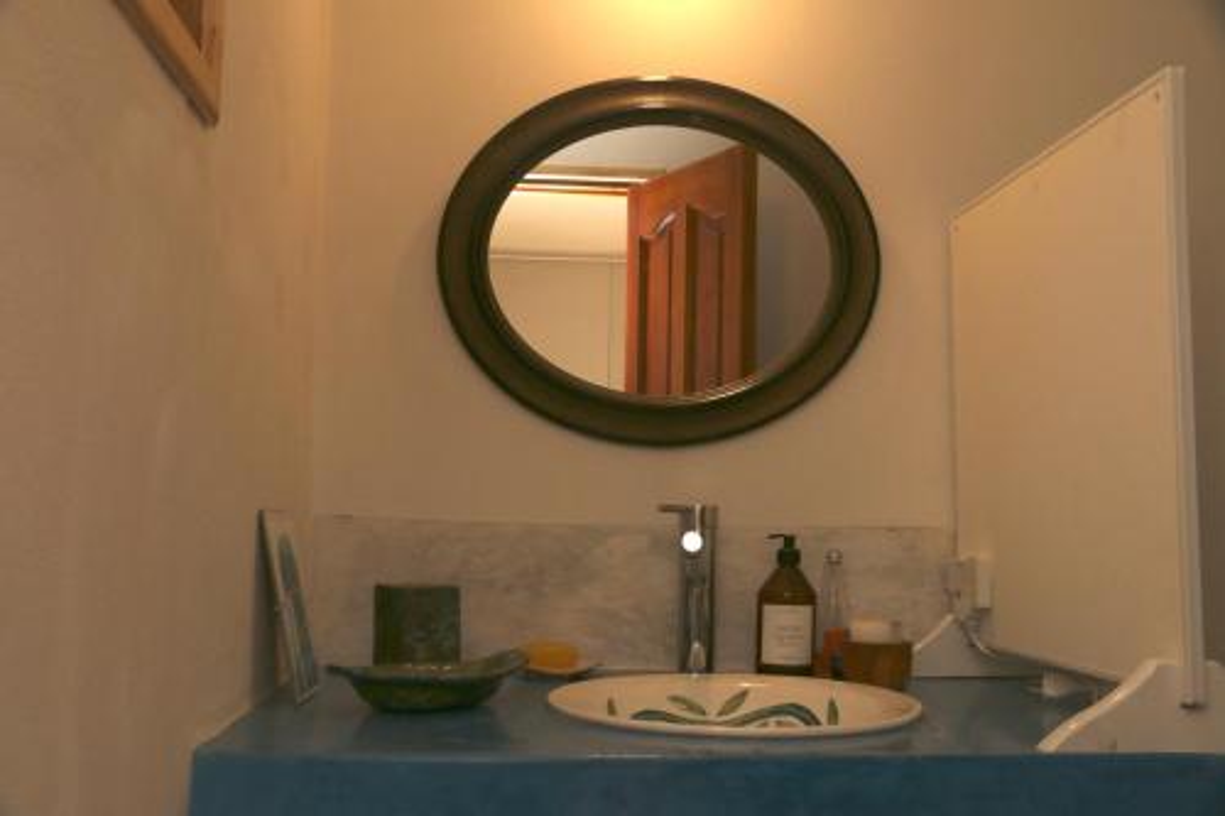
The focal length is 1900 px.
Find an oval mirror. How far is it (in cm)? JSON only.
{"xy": [660, 260], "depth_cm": 253.3}
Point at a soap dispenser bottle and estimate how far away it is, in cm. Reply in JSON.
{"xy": [785, 616], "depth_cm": 242.8}
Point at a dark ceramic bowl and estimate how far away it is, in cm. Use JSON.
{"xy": [432, 682], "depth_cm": 213.8}
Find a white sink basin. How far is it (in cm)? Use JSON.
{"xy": [736, 704], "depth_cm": 234.0}
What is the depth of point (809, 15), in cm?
263.2
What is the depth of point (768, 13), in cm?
262.4
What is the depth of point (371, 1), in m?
2.578
